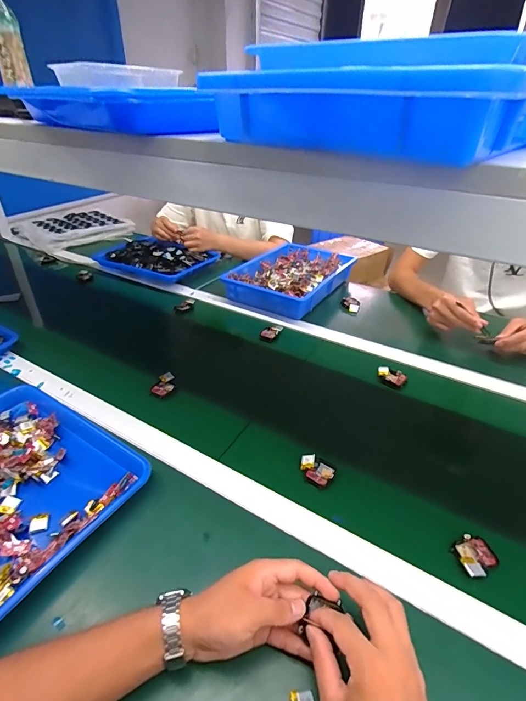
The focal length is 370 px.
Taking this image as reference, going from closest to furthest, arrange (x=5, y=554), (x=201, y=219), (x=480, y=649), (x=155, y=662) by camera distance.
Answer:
(x=155, y=662), (x=480, y=649), (x=5, y=554), (x=201, y=219)

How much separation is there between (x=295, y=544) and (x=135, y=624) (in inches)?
7.70

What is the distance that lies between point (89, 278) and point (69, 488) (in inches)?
28.03

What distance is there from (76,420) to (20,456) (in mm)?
94

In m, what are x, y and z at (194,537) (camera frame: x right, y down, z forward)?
(-0.085, 0.230, 0.453)

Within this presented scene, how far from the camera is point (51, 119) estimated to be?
421mm

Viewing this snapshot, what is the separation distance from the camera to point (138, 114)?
0.294 metres

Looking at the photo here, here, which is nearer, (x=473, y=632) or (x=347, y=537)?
(x=473, y=632)

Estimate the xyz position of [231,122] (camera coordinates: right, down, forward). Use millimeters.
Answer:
(-24, -171, 276)

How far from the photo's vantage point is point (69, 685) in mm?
294

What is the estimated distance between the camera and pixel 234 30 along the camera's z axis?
2.256 m

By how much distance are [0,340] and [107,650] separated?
2.108 feet

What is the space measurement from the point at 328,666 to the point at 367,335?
669 mm

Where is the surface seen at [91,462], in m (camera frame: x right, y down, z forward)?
(-0.242, 0.158, 0.520)

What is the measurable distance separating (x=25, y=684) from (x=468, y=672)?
38.9 centimetres

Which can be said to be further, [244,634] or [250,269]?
[250,269]

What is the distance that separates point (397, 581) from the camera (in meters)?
0.417

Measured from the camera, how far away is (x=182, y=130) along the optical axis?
1.008ft

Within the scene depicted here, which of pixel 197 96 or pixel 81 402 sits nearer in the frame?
pixel 197 96

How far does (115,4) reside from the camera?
1.780 m

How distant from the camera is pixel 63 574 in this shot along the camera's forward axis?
40.2cm

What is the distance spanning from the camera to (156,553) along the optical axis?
435 mm

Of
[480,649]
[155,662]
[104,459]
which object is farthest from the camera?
[104,459]
